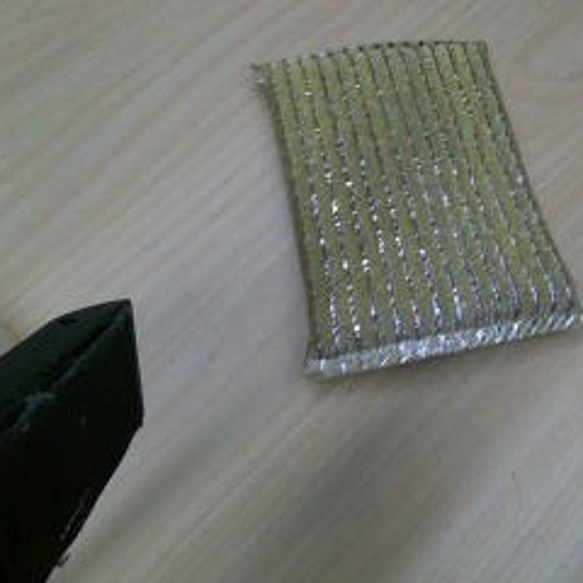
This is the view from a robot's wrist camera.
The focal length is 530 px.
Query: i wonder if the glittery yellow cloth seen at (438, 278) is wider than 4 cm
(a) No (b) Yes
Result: (b) Yes
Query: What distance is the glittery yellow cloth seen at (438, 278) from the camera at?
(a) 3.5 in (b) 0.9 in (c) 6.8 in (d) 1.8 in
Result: (c) 6.8 in
